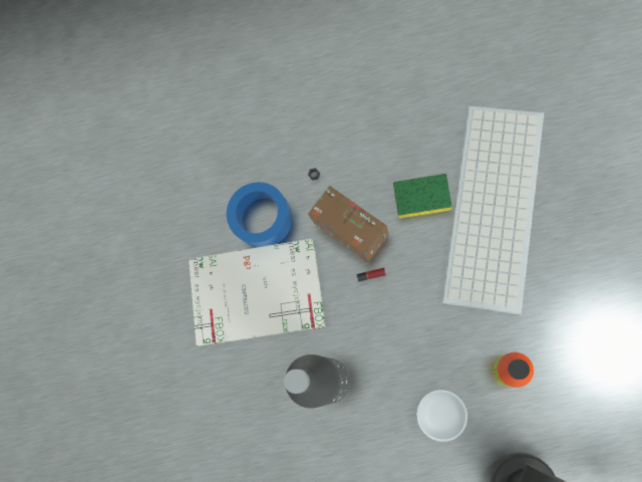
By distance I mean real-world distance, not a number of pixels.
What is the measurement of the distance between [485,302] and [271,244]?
0.385m

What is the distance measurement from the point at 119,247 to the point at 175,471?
418 mm

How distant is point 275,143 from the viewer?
1220 millimetres

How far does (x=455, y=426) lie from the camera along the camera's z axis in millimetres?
1062

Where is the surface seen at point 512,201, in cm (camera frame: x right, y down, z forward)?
(32.7, -6.8, 111.3)

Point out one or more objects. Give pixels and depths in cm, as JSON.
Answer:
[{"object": "box", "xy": [348, 224], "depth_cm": 109.0}, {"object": "bottle", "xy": [316, 381], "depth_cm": 88.4}, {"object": "bowl", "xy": [441, 416], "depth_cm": 107.1}]

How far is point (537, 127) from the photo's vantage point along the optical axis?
113.6cm

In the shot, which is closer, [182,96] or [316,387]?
[316,387]

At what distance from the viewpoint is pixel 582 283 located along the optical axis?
1085 millimetres

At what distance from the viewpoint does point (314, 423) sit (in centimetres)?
110.4

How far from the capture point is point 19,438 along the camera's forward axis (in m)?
1.177

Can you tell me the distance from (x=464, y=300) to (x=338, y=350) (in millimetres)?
232

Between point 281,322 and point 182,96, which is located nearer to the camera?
point 281,322

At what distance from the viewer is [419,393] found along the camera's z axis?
1.088m

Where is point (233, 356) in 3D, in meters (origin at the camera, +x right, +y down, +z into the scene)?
(-0.155, 0.205, 1.149)

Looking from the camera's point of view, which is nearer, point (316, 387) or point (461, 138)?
point (316, 387)

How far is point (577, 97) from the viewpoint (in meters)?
1.151

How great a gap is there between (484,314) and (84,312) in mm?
723
